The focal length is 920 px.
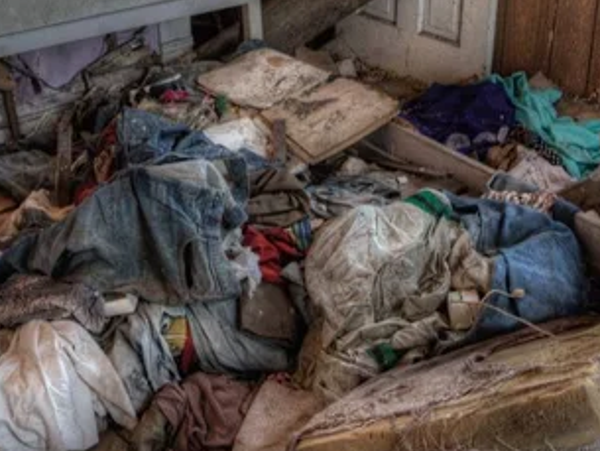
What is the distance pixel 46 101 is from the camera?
3940mm

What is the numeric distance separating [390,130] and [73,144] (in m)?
1.30

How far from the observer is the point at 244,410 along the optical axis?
264 centimetres

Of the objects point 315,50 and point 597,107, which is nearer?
point 597,107

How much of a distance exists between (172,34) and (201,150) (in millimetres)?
1153

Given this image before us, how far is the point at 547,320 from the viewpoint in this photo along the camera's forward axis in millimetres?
2634

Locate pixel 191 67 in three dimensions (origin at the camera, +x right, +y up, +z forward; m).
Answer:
(-0.48, 0.70, 4.04)

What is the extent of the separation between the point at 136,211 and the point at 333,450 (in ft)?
3.41

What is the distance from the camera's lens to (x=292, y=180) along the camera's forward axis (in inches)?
125

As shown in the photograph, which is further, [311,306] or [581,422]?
[311,306]

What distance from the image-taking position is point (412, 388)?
7.26ft

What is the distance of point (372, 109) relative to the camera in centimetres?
369

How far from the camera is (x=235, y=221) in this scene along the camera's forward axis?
2829mm

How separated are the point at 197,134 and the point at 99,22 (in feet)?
2.52

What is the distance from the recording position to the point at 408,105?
4.20 meters

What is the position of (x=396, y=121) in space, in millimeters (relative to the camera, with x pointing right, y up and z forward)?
(403, 437, 3825)

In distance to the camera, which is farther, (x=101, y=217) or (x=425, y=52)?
(x=425, y=52)

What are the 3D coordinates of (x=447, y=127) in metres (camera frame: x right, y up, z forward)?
(0.64, 0.43, 3.96)

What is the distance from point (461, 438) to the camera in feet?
6.01

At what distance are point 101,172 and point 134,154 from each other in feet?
0.74

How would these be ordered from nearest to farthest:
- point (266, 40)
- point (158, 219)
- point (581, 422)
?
point (581, 422) → point (158, 219) → point (266, 40)

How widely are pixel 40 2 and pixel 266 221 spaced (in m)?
1.32

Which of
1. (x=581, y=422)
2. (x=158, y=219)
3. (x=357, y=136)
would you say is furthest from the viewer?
(x=357, y=136)
